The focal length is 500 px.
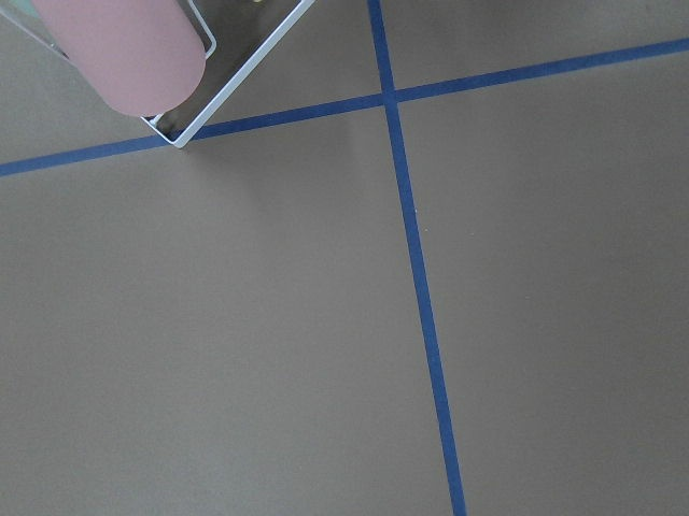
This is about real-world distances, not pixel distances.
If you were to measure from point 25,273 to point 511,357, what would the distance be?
39.0cm

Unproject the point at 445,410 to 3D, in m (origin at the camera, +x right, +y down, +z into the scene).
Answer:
(0.077, 0.114, 0.383)

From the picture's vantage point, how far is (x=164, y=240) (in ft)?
1.302

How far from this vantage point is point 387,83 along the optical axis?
389 mm

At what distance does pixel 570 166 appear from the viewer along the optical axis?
38.1 centimetres

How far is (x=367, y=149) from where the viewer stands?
1.278ft

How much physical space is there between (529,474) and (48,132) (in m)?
0.464

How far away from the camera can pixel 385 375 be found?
38.6 cm

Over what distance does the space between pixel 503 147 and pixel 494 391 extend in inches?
7.36

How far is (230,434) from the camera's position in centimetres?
39.2

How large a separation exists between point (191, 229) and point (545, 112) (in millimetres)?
289

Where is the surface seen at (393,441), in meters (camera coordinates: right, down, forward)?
(0.037, 0.139, 0.385)

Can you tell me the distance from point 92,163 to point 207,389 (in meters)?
0.203

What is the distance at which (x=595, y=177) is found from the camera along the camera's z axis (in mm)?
380

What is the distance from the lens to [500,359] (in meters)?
0.382

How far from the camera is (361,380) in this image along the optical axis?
387mm

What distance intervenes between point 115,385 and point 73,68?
0.258 metres

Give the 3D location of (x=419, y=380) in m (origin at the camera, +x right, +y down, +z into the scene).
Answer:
(0.057, 0.092, 0.385)

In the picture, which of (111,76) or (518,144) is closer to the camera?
(111,76)

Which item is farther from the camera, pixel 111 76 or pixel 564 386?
pixel 564 386
